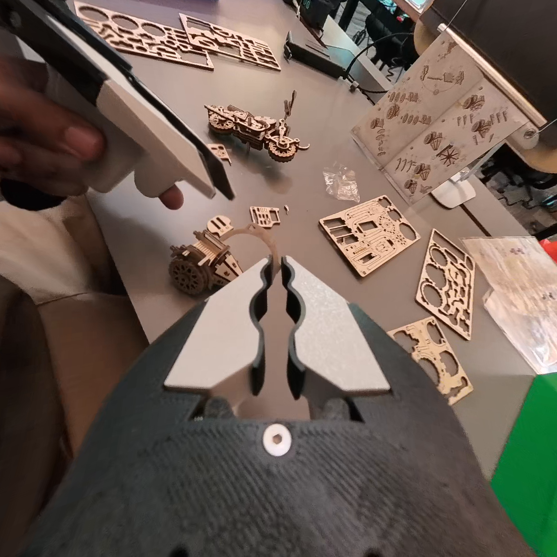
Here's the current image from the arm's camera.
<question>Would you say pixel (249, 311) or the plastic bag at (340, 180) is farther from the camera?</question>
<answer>the plastic bag at (340, 180)</answer>
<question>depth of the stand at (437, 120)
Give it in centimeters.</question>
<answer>36.2 cm</answer>
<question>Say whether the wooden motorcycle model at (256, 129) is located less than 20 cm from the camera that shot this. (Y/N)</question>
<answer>N</answer>
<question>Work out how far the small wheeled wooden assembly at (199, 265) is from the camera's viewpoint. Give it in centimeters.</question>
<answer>17.8 cm</answer>
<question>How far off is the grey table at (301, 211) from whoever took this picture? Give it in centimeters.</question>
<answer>30.2 cm</answer>
